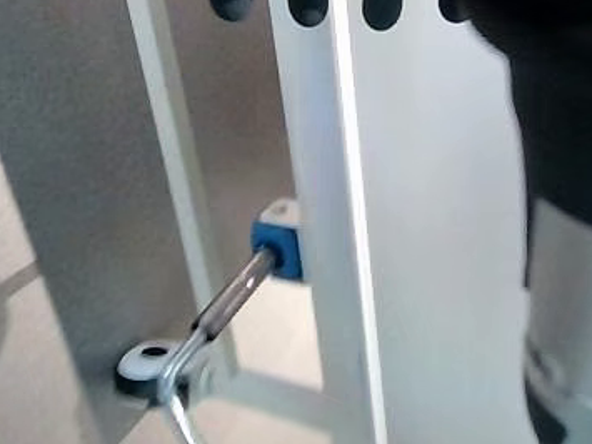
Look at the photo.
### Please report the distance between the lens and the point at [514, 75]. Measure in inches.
2.5 in

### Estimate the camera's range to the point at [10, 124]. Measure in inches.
25.7 in

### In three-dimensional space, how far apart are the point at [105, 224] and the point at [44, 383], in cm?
22.2 cm

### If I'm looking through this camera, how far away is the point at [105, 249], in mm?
797 mm

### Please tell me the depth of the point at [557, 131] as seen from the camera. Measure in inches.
2.4 in

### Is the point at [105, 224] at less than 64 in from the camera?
yes

